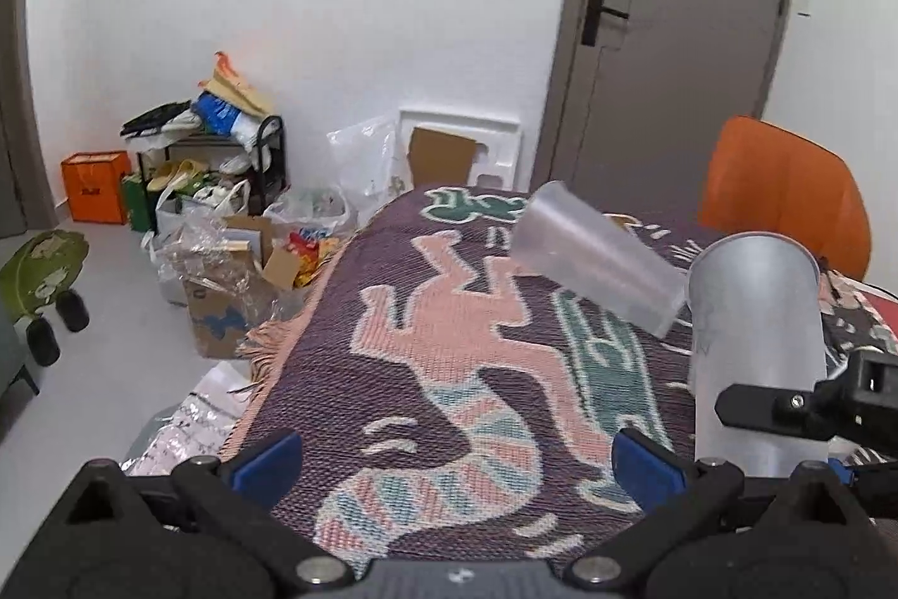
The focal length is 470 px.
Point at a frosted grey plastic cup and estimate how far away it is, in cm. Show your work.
Position in the image: (561, 235)
Opposite edges: (581, 296), (620, 228)
Size in the image = sqrt((620 - 581)**2 + (296 - 228)**2) = 78 px
True size ~ 6.5 cm
Distance = focal length * true size / size in the image = 470 * 6.5 / 78 = 39.2 cm
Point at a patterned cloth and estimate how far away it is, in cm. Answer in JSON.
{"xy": [455, 396], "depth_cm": 29.4}
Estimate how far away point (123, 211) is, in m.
1.695
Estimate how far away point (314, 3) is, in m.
1.340
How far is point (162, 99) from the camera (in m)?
1.534
